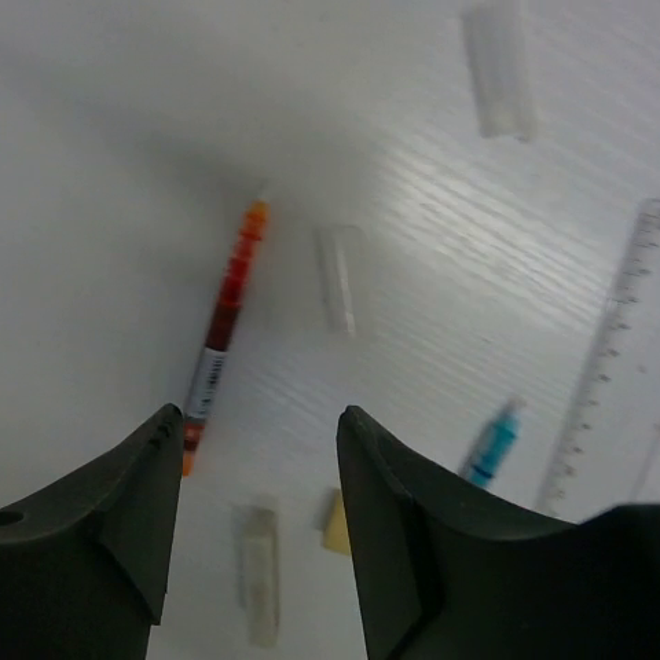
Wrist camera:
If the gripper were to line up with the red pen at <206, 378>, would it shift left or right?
left

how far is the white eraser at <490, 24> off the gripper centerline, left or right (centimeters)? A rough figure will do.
right 7

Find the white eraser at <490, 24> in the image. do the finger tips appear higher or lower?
lower

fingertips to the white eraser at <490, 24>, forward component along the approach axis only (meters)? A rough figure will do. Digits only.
0.11

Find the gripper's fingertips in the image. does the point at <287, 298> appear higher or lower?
higher

